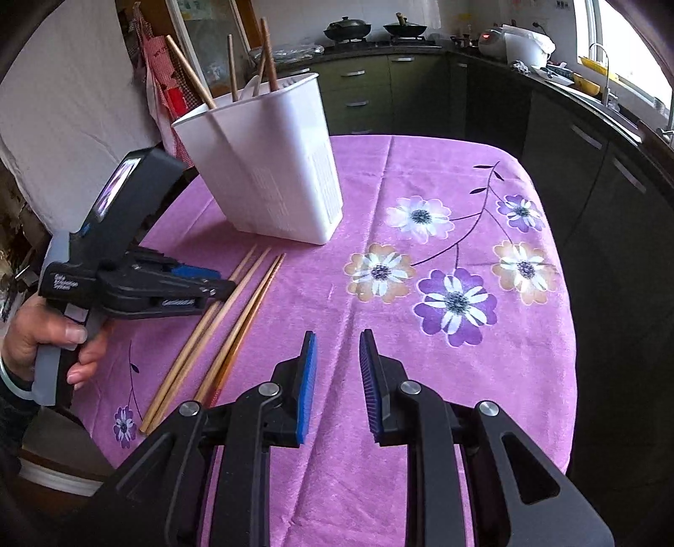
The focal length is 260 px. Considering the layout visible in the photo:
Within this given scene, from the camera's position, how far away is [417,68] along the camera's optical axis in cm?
116.9

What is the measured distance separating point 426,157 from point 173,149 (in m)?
1.23

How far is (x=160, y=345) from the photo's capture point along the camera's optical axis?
0.23 m

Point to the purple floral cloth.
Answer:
(421, 378)

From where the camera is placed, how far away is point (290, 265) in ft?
0.84

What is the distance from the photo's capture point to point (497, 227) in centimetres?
23.6

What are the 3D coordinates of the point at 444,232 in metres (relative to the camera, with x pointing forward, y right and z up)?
(0.246, 0.111, 0.047)

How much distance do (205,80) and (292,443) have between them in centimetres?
139.3

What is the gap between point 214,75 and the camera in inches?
36.70

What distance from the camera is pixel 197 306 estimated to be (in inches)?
6.44

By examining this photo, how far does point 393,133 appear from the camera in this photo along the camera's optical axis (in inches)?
62.83

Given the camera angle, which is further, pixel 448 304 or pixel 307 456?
pixel 448 304

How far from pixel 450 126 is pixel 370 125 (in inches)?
22.61

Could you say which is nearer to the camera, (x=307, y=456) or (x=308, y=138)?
(x=307, y=456)

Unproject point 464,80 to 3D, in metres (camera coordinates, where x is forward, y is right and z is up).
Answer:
(1.003, 0.728, 1.105)

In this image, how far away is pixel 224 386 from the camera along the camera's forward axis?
0.19m

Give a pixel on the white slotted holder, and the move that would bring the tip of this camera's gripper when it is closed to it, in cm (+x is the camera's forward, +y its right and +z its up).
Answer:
[269, 168], offset (6.5, -5.4, 12.6)

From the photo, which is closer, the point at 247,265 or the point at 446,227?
the point at 446,227

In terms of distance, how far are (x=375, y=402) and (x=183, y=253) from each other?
328 mm
